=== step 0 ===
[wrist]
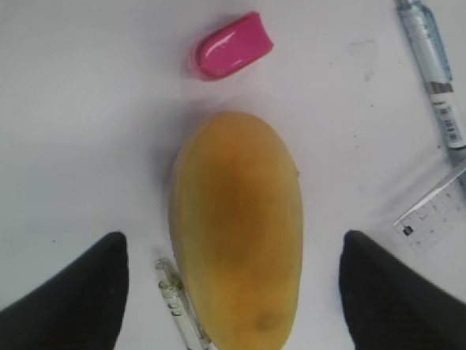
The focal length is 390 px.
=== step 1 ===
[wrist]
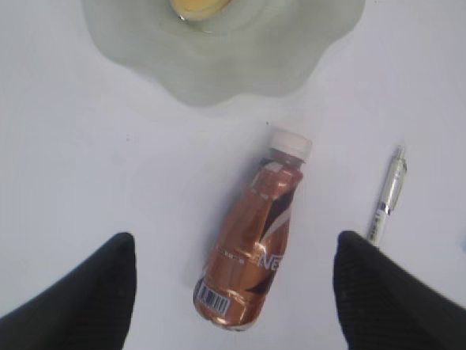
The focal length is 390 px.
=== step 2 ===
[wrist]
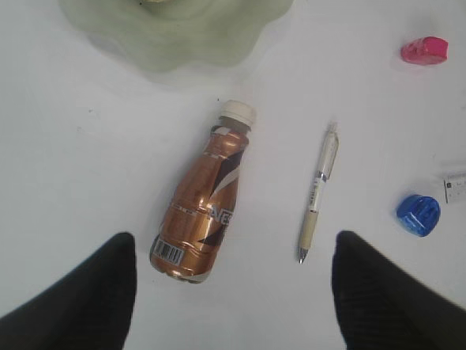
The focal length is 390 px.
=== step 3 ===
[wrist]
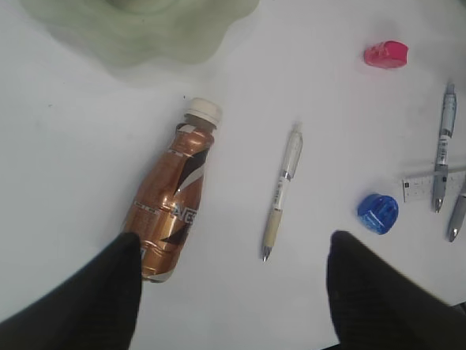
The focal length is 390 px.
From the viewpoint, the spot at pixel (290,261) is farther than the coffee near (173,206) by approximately 89 millimetres.
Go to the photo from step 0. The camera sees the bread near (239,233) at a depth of 154 millimetres.
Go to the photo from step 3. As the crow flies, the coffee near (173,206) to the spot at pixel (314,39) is 237 millimetres.
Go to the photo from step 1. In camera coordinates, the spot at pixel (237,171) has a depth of 348 millimetres.
